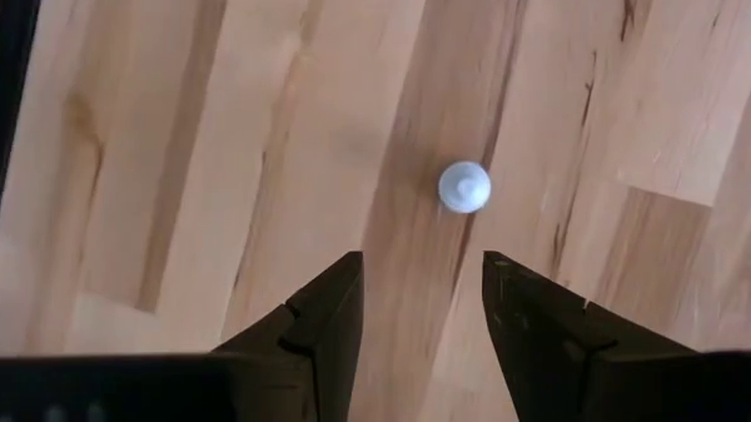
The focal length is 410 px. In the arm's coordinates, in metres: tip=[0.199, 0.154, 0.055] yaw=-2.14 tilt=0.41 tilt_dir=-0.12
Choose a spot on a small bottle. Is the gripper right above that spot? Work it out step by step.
Small bottle: pixel (463, 185)
Where the gripper would land: (440, 243)
Gap right in the image ≈ 0.009 m
Gap up in the image ≈ 0.023 m
Image right, in the arm's axes = (cos(yaw), sin(yaw)) = (cos(-2.14), sin(-2.14)) = (-0.539, -0.842)
Image up, in the arm's axes = (-sin(yaw), cos(yaw)) = (0.842, -0.539)
Move = gap right × image right + gap up × image up = 0.009 × (-0.539, -0.842) + 0.023 × (0.842, -0.539) = (0.015, -0.020) m
New position = tip + move = (0.199, 0.154) + (0.015, -0.020) = (0.214, 0.134) m
Distance to move = √(0.015² + (-0.020)²) = 0.025 m
Lined up (within 0.02 m)? 0.025 ≥ 0.02, so no
